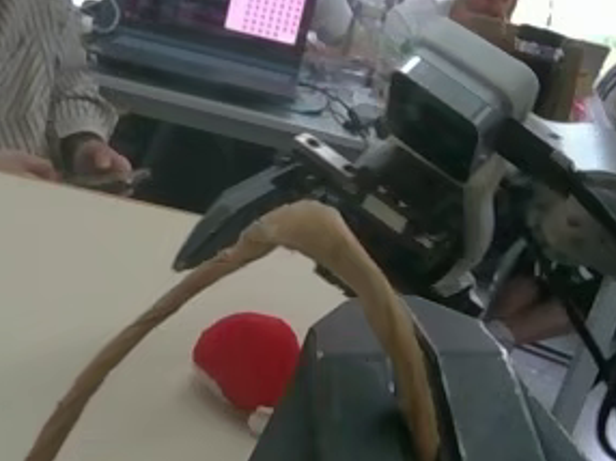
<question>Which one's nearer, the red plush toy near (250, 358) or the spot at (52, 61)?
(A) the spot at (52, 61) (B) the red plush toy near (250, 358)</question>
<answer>B</answer>
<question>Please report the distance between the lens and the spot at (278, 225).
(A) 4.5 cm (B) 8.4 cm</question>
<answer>B</answer>
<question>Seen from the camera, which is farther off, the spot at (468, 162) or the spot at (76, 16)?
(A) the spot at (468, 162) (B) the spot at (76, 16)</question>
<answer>B</answer>
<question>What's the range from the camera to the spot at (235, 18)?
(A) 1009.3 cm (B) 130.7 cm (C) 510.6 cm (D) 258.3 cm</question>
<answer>B</answer>
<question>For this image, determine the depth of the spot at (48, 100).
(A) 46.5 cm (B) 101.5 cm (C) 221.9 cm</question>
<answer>B</answer>
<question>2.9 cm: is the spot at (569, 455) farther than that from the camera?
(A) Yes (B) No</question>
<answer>A</answer>
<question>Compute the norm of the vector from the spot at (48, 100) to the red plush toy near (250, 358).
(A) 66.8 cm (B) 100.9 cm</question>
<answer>A</answer>
